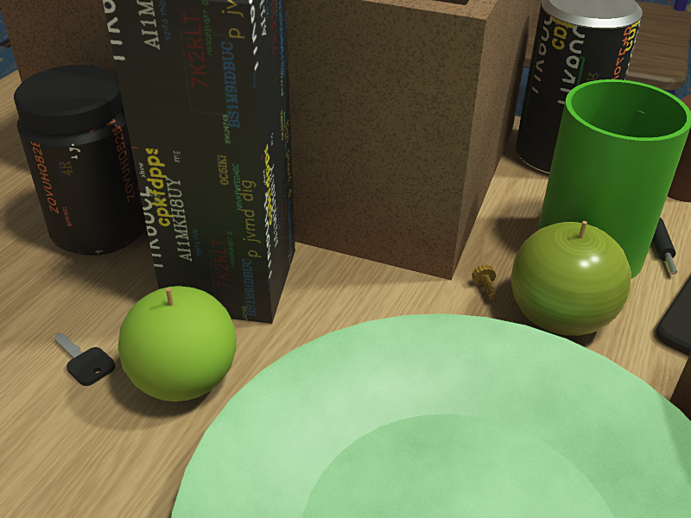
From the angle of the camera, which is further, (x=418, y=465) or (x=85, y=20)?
(x=85, y=20)

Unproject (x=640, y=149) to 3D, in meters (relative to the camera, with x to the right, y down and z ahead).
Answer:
(0.160, -0.059, 0.423)

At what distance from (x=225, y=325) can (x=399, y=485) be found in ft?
0.383

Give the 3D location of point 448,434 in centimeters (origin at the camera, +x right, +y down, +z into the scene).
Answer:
(5.2, 8.9, 39.4)

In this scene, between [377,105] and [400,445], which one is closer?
[400,445]

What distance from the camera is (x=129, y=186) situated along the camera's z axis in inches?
19.06

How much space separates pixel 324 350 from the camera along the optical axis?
0.413 metres

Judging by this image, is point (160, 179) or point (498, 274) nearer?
point (160, 179)

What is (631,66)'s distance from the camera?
1.685 m

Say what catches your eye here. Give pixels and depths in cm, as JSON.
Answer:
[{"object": "plug", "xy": [664, 246], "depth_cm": 50.2}, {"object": "key", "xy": [85, 362], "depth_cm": 42.9}, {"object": "mug", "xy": [614, 164], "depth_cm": 43.2}, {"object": "can", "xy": [569, 62], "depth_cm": 51.8}]

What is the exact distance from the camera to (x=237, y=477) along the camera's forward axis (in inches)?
14.15

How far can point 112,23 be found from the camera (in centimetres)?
34.8

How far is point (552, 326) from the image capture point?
432mm

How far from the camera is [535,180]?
0.575 meters

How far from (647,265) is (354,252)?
18.9 cm

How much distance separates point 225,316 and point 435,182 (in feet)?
0.470

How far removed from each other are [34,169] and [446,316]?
25.7 centimetres

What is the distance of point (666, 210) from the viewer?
1.799ft
